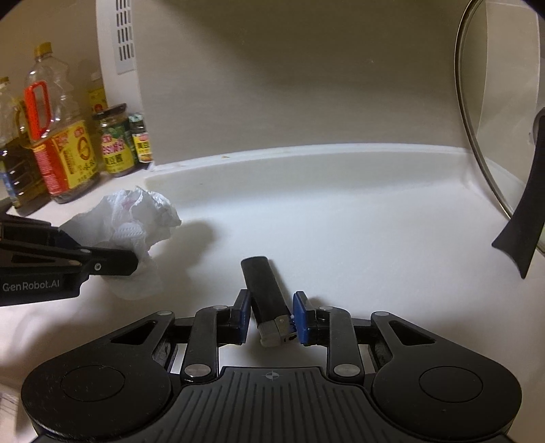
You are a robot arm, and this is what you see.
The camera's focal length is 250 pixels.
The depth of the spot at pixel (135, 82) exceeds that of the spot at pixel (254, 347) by 8.5 inches.
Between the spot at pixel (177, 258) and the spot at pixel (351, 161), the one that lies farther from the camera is the spot at pixel (351, 161).
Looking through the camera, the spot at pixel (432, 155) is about 11.2 inches away.
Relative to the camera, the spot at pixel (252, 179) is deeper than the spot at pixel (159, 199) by 3.0 inches.
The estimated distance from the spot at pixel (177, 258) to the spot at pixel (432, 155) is 13.3 inches.
